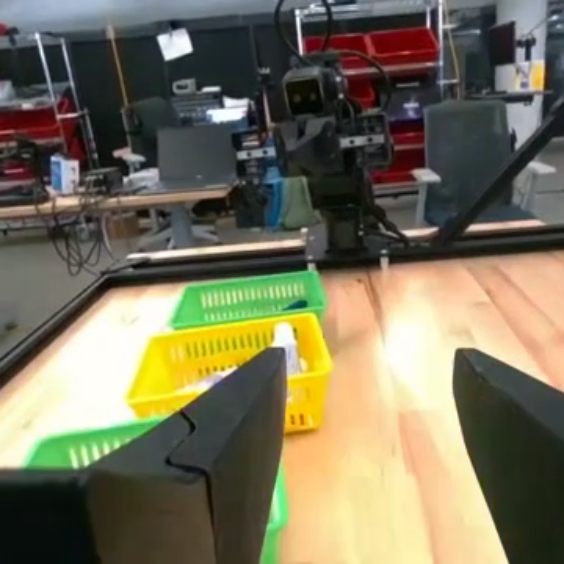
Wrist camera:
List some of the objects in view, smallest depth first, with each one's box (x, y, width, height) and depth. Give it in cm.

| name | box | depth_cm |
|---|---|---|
| green plastic basket | [25, 418, 263, 146] | 32.2 |
| yellow plastic basket | [127, 313, 205, 119] | 46.0 |
| green plastic basket | [171, 271, 156, 60] | 58.6 |
| red storage bin | [368, 27, 69, 39] | 348.5 |
| computer monitor | [486, 20, 31, 46] | 350.1 |

